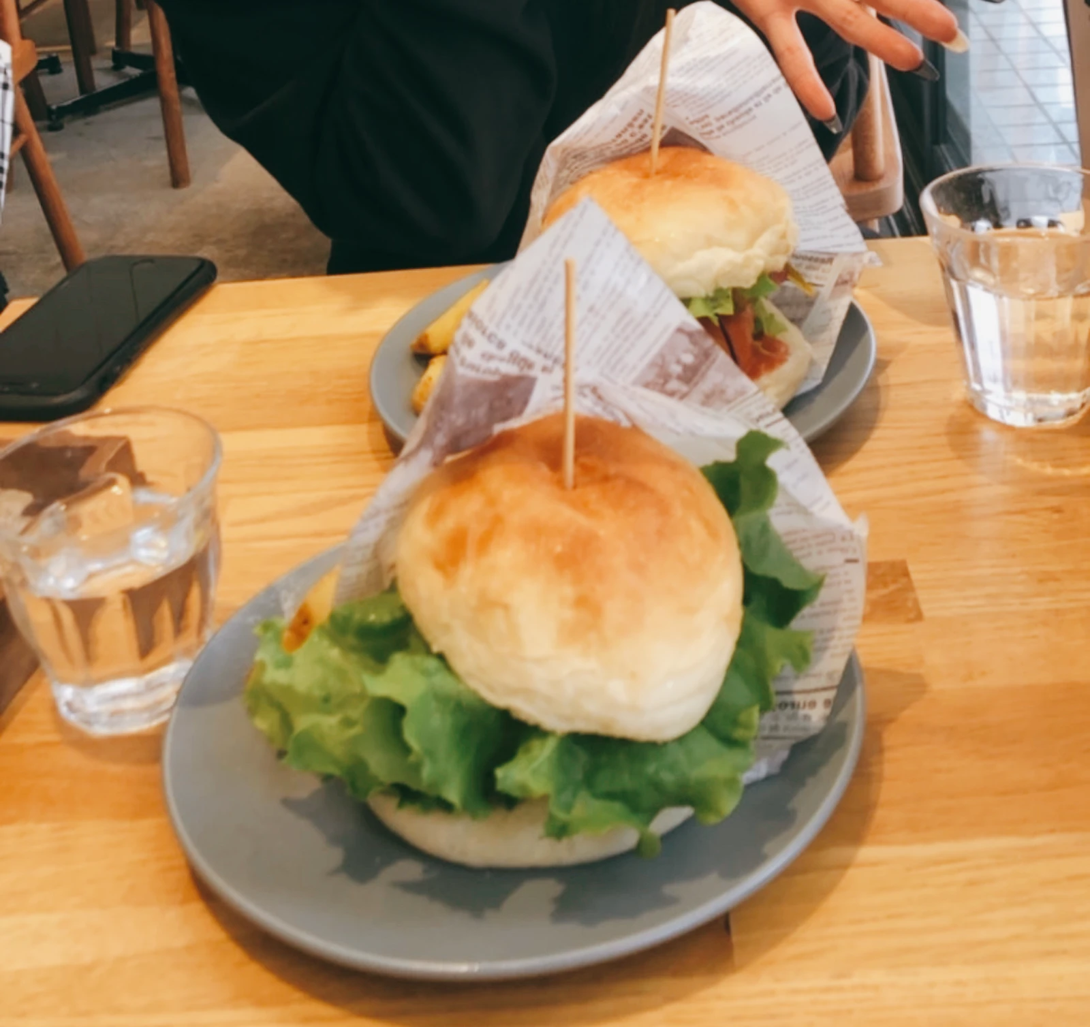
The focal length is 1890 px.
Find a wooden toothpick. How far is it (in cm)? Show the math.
Location: (570, 373)
Edges: (568, 486), (570, 259)
Apparent size = sqrt((570 - 568)^2 + (486 - 259)^2) = 227 px
Physical size: about 7.3 cm
Depth = focal length * physical size / apparent size = 1890 * 7.3 / 227 = 60.8 cm
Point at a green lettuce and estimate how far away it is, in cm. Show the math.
Location: (507, 759)
Edges: (272, 741), (808, 654)
Apparent size = sqrt((808 - 272)^2 + (741 - 654)^2) = 543 px
Physical size: about 17.4 cm
Depth = focal length * physical size / apparent size = 1890 * 17.4 / 543 = 60.6 cm
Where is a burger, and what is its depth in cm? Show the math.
Location: (550, 651)
Edges: (289, 760), (786, 551)
Apparent size = sqrt((786 - 289)^2 + (760 - 551)^2) = 539 px
Physical size: about 17.3 cm
Depth = focal length * physical size / apparent size = 1890 * 17.3 / 539 = 60.7 cm
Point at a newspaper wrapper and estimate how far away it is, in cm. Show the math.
Location: (637, 393)
Edges: (472, 310), (860, 611)
Apparent size = sqrt((860 - 472)^2 + (611 - 310)^2) = 491 px
Physical size: about 16.9 cm
Depth = focal length * physical size / apparent size = 1890 * 16.9 / 491 = 65.1 cm
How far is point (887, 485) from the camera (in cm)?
83.1
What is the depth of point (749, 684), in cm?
62.5
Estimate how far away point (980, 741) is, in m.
0.670
